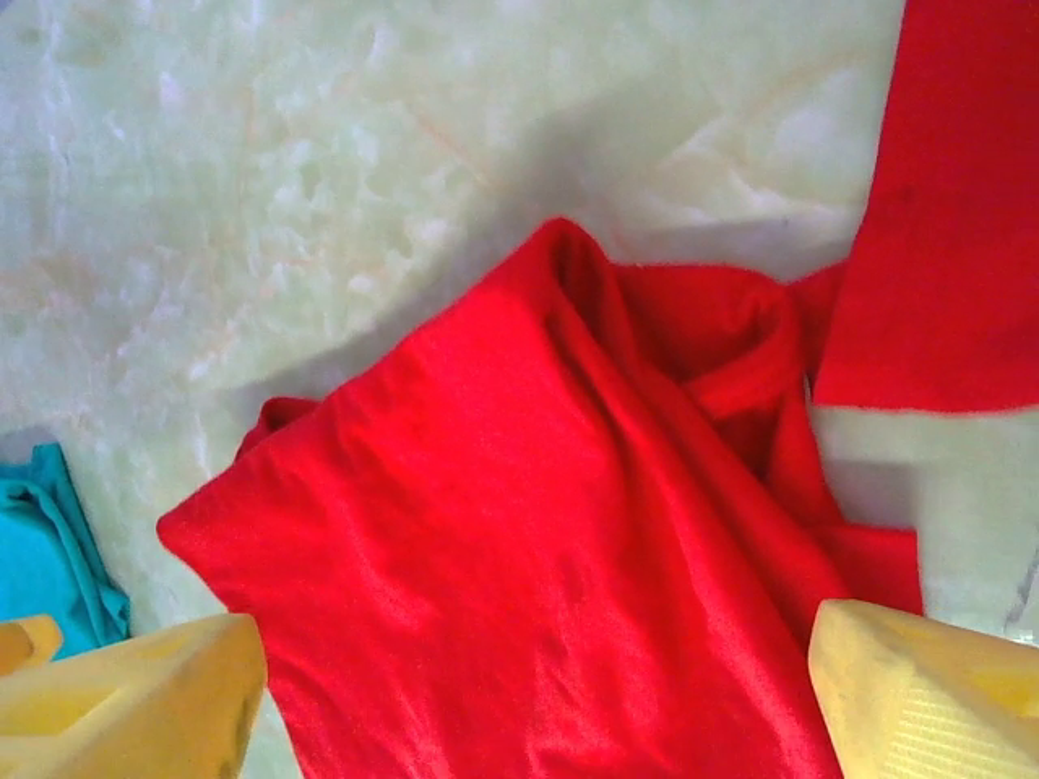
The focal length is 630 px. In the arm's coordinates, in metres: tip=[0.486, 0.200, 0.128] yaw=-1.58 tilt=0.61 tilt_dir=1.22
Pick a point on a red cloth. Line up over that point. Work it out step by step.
Red cloth: pixel (546, 547)
Spot straight below the gripper: (711, 466)
Offset right in the image ≈ -0.047 m
Offset up in the image ≈ -0.032 m
Image right, in the arm's axes = (cos(yaw), sin(yaw)) = (cos(-1.58), sin(-1.58)) = (-0.009, -1.000)
Image up, in the arm's axes = (-sin(yaw), cos(yaw)) = (1.000, -0.009)
Move = offset right * image right + offset up * image up = -0.047 * (-0.009, -1.000) + (-0.032) * (1.000, -0.009) = (-0.032, 0.047) m
Goal = tip + move = (0.486, 0.200) + (-0.032, 0.047) = (0.454, 0.247) m
Distance to move = sqrt((-0.032)^2 + 0.047^2) = 0.057 m
Already lined up (within 0.02 m)? 0.057 >= 0.02, so no
